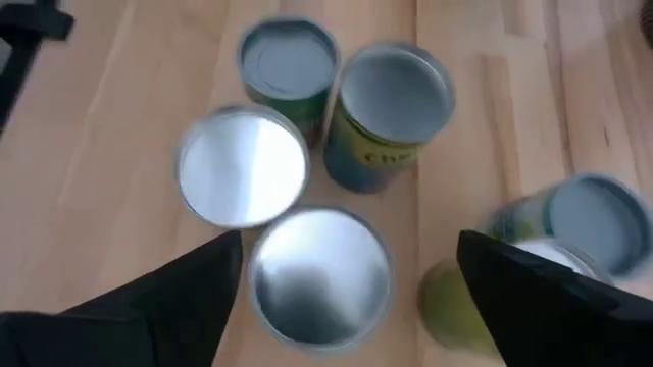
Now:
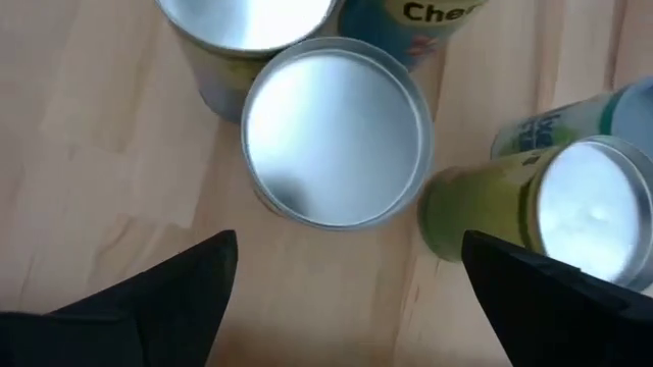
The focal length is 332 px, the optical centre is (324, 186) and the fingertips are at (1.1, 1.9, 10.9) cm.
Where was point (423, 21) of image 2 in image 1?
[382, 163]
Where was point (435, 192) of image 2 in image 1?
[428, 286]
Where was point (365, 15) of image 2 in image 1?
[344, 160]
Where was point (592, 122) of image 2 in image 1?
[538, 219]
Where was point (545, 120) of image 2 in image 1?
[509, 213]
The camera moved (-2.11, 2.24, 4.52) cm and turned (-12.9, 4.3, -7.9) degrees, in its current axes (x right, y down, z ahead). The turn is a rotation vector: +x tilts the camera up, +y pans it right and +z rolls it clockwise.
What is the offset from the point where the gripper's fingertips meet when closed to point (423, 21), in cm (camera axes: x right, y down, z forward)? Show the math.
Same point in image 1: (382, 163)
Lens distortion: small
Corrected for the turn = (382, 163) rotated by (12.9, -4.3, 7.9) degrees = (366, 93)
Shift in y = 93 - 21 = 72 px
Pixels from centre = 93 - 186 = -93 px
Depth = (focal length · move down - pixels from centre · move ahead) / shift = (332 · 2.24 - (-93) · 4.52) / 72 = (743.68 - (-420.36)) / 72 = 1164.04 / 72 = 16.2 cm
Right of the camera = (x - centre x) · depth / focal length = (423 - 324) · 16.2 / 332 = 4.8 cm
Down from the camera = (y - centre y) · depth / focal length = (21 - 186) · 16.2 / 332 = -8.1 cm
Offset = (right, down, depth) - fingertips = (4.8, -8.1, 16.2) - (1.1, 1.9, 10.9) = (3.7, -10.0, 5.3) cm
Between the fingers? no
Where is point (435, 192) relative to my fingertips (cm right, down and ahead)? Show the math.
Same point in image 1: (428, 286)
Lens distortion: small
Corrected for the turn = (428, 286) rotated by (12.9, -4.3, 7.9) degrees = (389, 218)
Shift in x = 389 - 435 = -46 px
Pixels from centre = 389 - 324 = 65 px
Depth = (focal length · move right - pixels from centre · move ahead) / shift = (332 · (-2.11) - 65 · 4.52) / (-46) = (-700.52 - 293.8) / (-46) = -994.32 / (-46) = 21.6 cm
Right of the camera = (x - centre x) · depth / focal length = (435 - 324) · 21.6 / 332 = 7.2 cm
Down from the camera = (y - centre y) · depth / focal length = (192 - 186) · 21.6 / 332 = 0.4 cm
Offset = (right, down, depth) - fingertips = (7.2, 0.4, 21.6) - (1.1, 1.9, 10.9) = (6.1, -1.5, 10.7) cm
Between the fingers? no
